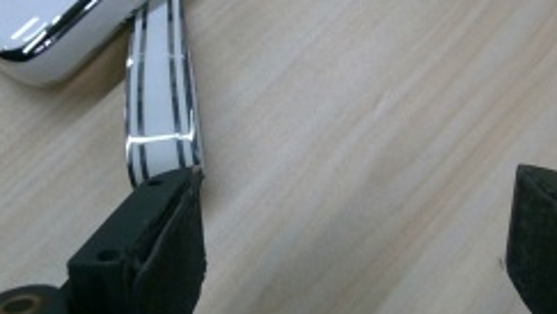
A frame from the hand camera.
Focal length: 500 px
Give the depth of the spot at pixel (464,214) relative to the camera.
14.1 centimeters

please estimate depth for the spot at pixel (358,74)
15.8 centimeters

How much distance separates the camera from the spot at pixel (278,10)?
16.7 centimeters

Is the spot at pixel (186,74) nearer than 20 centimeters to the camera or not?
yes

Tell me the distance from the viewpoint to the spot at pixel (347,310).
13.1 centimeters

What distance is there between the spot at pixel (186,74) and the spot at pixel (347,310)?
7.6 centimeters

